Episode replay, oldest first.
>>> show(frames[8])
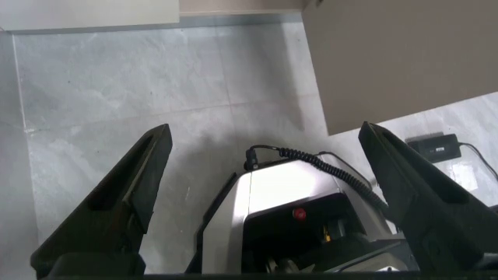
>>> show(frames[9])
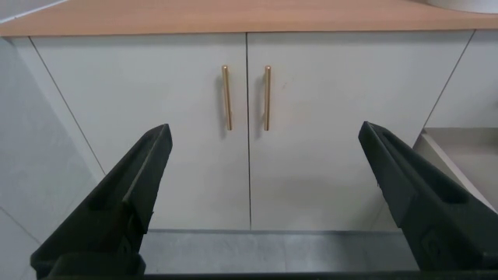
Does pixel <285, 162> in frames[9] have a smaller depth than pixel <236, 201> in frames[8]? no
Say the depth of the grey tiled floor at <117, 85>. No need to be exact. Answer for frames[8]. about 28 inches
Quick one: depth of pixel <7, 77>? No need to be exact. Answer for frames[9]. about 18 inches
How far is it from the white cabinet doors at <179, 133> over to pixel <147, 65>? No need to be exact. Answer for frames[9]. about 7 inches
